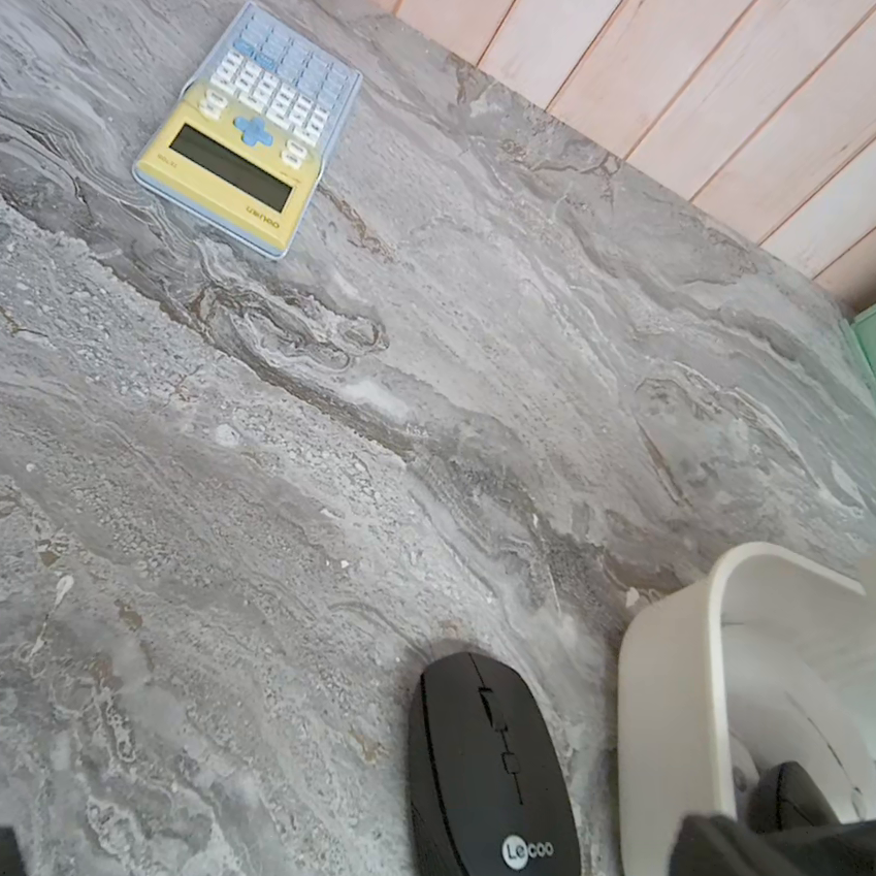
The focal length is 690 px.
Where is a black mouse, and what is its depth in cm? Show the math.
Pixel: (484, 779)
Edges: (411, 824), (568, 796)
Size in the image = sqrt((568 - 411)^2 + (824 - 796)^2) = 159 px
True size ≈ 5.7 cm
Depth = focal length * true size / size in the image = 690 * 5.7 / 159 = 24.7 cm
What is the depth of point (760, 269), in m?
0.564
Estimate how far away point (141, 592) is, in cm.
24.6
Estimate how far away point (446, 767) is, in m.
0.240
